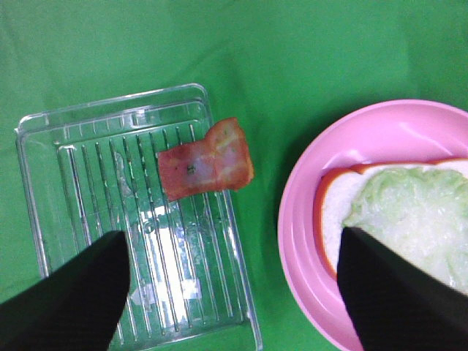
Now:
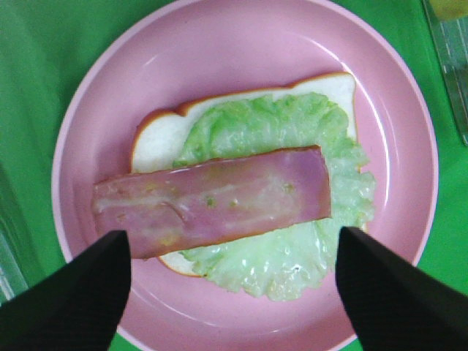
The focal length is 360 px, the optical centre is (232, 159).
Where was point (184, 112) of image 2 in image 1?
[361, 171]
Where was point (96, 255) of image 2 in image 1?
on the gripper
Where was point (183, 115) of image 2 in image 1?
[361, 173]
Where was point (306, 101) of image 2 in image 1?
[447, 175]
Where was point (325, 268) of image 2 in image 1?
hidden
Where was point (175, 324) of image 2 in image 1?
[334, 319]
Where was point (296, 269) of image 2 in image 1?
hidden
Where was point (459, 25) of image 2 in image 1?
out of view
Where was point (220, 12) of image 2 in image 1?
[393, 111]
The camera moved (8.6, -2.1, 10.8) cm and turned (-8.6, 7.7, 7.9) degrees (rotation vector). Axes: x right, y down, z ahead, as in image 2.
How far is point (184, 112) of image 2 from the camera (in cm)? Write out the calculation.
In image 1: (361, 171)
Lens distortion: small
Without the rotation = (361, 171) rotated by (8.6, -7.7, -7.9) degrees = (306, 103)
Disparity in x = 306 - 184 = 122 px
Pixels from centre = 306 - 232 = 74 px
Depth = (focal length * move right - pixels from centre * move ahead) / disparity = (360 * 8.6 - 74 * 10.8) / 122 = (3096 - 799.2) / 122 = 2296.8 / 122 = 18.8 cm
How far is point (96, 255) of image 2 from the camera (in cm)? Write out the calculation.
In image 1: it moves with the camera, so can't triangulate
Depth by eye ≈ 9.7 cm
